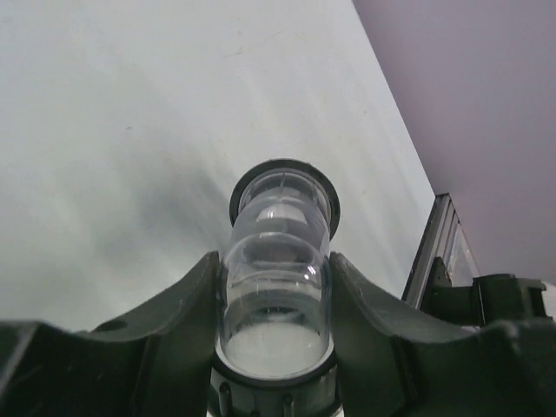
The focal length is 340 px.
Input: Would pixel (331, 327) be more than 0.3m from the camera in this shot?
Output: no
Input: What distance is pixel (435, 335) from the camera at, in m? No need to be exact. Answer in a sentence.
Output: The camera is separated from pixel (435, 335) by 0.06m.
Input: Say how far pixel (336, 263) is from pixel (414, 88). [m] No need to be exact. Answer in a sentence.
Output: A straight line from pixel (336, 263) to pixel (414, 88) would be 0.66m long.
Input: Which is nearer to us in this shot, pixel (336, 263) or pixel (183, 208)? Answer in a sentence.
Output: For pixel (336, 263) versus pixel (183, 208), closer to the camera is pixel (336, 263).
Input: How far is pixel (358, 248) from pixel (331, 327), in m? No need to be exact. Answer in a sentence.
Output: The real-world distance between pixel (358, 248) and pixel (331, 327) is approximately 0.32m.
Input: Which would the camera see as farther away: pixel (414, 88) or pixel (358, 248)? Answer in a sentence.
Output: In this photo, of pixel (414, 88) and pixel (358, 248), the more distant one is pixel (414, 88).
